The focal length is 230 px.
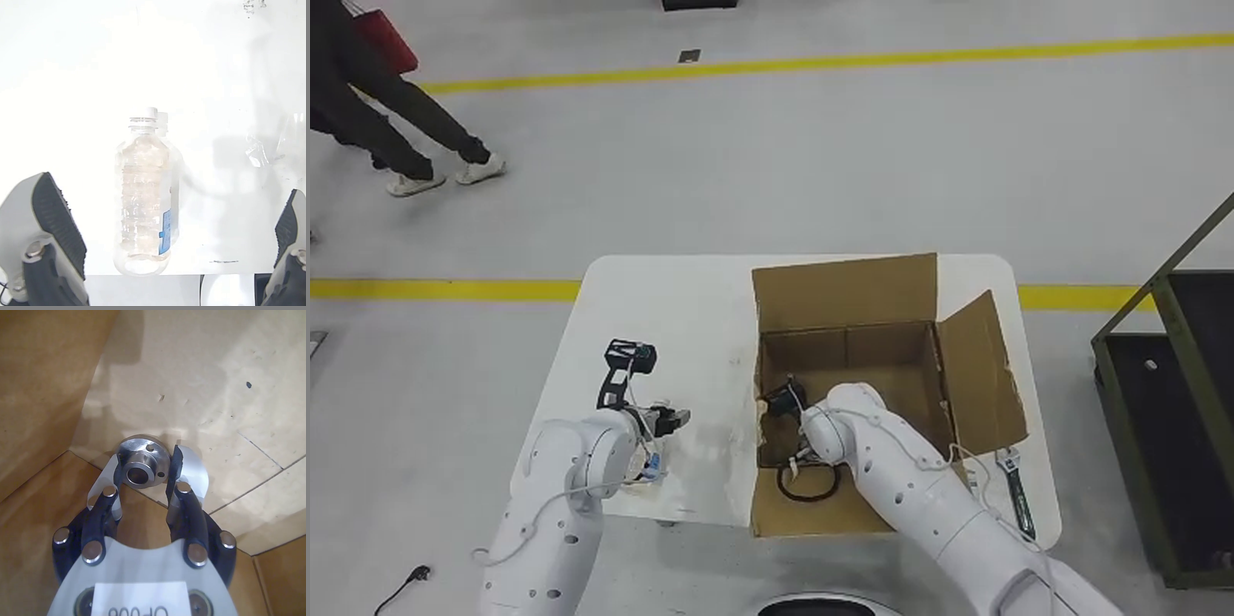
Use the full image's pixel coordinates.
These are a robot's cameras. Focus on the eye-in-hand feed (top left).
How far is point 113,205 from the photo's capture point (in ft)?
1.001

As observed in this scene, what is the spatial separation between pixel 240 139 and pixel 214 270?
0.173m

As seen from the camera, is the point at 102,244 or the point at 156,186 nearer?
the point at 156,186

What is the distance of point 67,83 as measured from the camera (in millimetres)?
303

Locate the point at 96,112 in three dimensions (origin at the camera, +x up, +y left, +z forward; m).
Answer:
(0.049, 0.070, 0.299)

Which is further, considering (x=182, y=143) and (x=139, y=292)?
(x=139, y=292)

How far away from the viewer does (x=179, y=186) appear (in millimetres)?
286

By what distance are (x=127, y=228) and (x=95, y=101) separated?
0.522ft

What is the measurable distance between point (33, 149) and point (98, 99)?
11.4 centimetres

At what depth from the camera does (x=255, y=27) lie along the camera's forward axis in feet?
0.835

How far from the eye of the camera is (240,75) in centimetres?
26.1

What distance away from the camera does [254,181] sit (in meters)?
0.266

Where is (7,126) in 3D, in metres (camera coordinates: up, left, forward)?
(0.035, 0.194, 0.327)

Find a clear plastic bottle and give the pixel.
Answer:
(142,193)

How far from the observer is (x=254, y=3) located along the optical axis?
253 millimetres

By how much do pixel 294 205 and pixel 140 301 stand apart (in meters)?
1.128

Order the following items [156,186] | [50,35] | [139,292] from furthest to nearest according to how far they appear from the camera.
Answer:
1. [139,292]
2. [50,35]
3. [156,186]

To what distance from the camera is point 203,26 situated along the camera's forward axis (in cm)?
26.5
